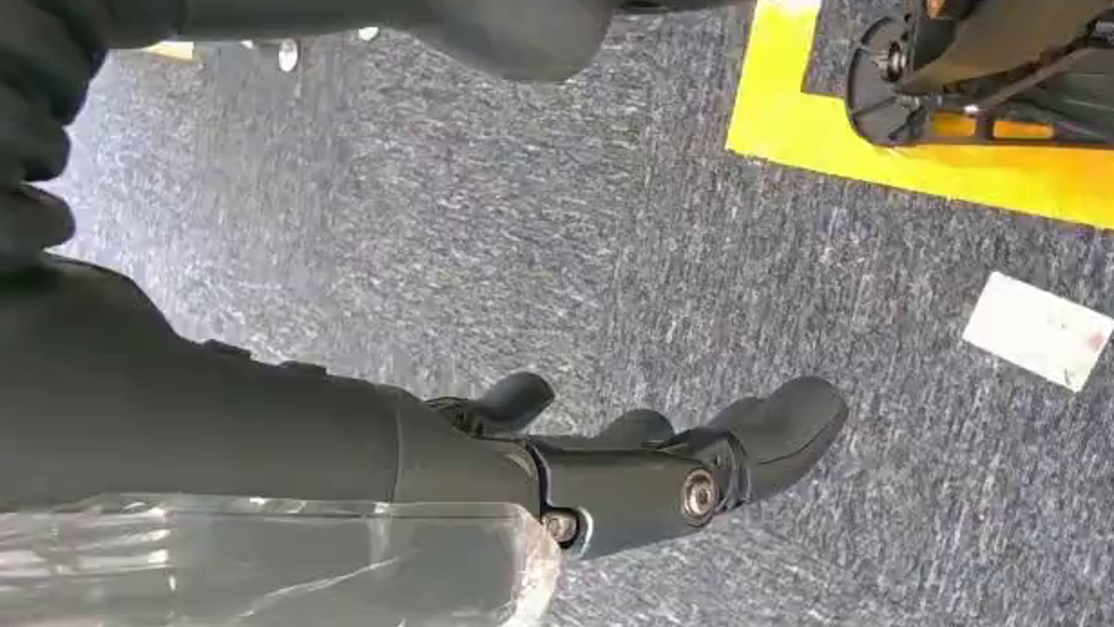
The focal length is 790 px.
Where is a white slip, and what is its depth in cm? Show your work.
Pixel: (1038, 328)
Endpoints: (1022, 367), (1054, 296)
Apparent size = √((1054 - 1022)² + (367 - 296)²) = 78 px
Physical size ≈ 5.3 cm
Distance from the camera = focal length × physical size / apparent size = 790 × 5.3 / 78 = 53.7 cm
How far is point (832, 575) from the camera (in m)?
0.635
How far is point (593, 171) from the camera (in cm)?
77.2
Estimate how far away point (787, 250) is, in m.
0.647
